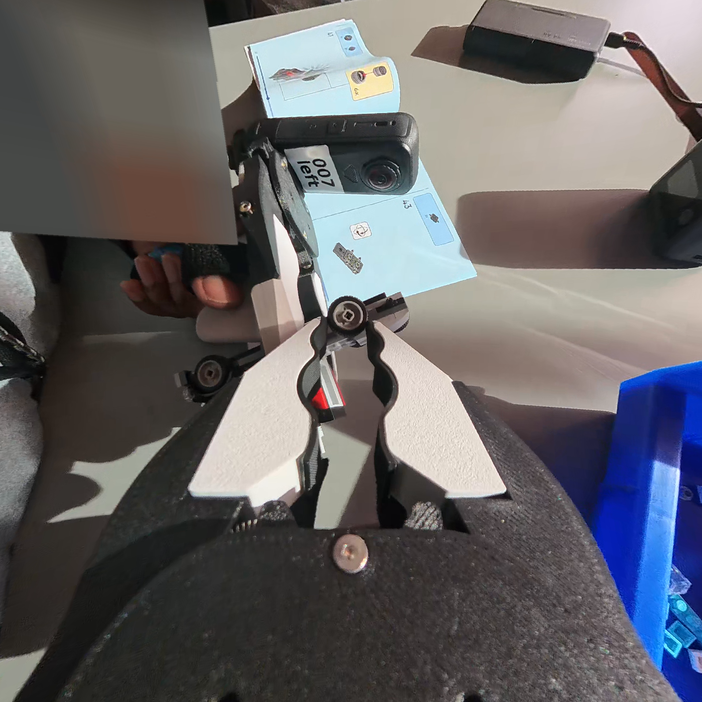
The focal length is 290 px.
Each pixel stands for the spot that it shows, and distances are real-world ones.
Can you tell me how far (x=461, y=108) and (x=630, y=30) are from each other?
0.22m

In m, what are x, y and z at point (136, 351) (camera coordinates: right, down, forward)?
(-0.171, 0.001, 0.235)

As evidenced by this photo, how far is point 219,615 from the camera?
0.142 feet

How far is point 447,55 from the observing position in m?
0.32

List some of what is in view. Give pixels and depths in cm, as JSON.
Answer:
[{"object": "grey table", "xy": [532, 304], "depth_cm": 22.6}, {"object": "loose wheel", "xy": [347, 314], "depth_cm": 14.9}]

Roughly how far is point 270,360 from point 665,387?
199 mm

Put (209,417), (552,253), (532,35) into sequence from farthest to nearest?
(532,35) > (552,253) > (209,417)

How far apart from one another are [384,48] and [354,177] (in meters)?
0.27

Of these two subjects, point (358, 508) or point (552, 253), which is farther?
point (552, 253)

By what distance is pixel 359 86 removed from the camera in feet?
0.89

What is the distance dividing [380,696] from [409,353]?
0.09 m

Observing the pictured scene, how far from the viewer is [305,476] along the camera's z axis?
7.3cm

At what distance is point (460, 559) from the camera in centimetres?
5.0

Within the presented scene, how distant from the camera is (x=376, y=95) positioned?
275 mm

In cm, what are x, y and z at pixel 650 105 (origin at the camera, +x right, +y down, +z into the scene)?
(28.7, -23.5, 28.2)

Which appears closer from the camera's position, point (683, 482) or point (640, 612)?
point (640, 612)

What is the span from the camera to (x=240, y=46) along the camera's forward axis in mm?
350

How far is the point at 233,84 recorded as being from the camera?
0.33 meters
